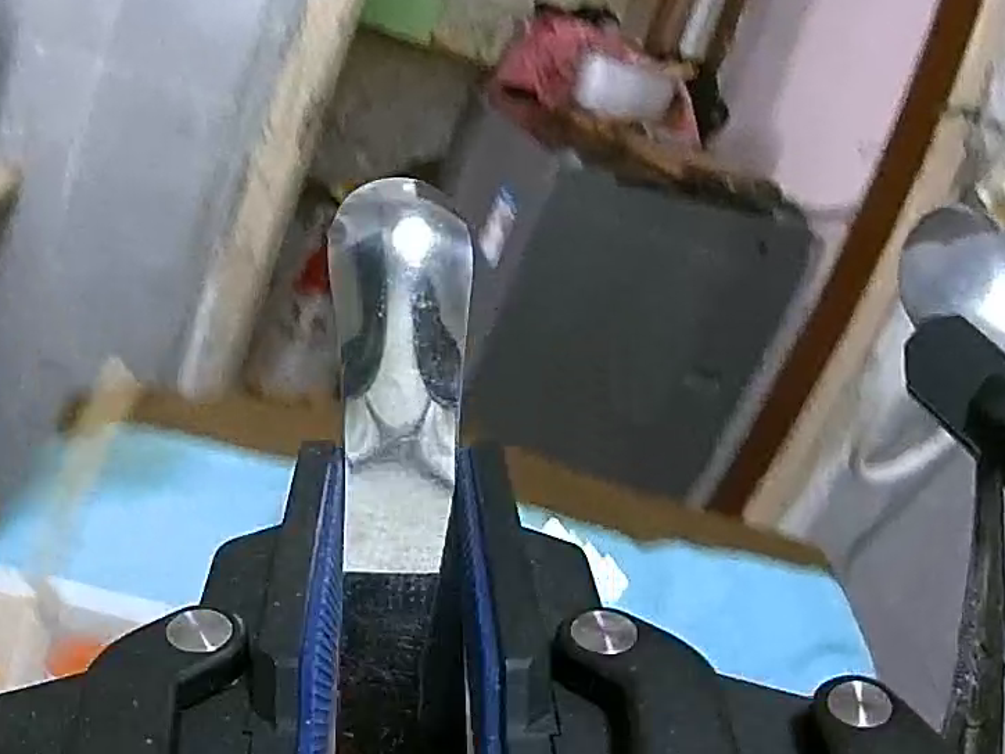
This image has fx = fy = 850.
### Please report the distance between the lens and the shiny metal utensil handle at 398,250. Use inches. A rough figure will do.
5 in

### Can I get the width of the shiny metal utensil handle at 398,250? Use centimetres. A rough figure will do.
2 cm

